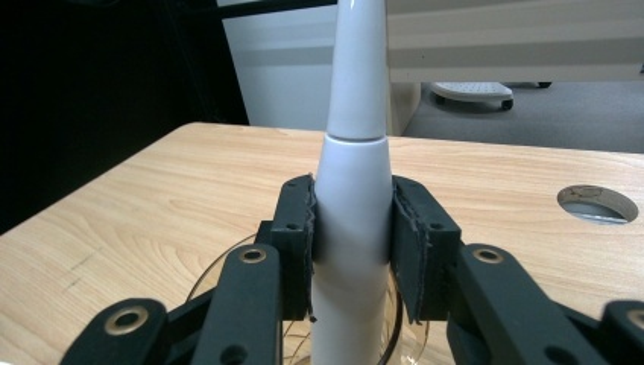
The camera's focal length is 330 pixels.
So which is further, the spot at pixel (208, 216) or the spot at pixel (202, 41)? the spot at pixel (202, 41)
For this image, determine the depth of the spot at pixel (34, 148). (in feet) 3.3 feet
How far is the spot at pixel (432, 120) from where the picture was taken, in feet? 5.3 feet
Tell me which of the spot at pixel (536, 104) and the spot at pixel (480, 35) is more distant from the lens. the spot at pixel (536, 104)
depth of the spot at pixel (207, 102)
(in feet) 4.7 feet
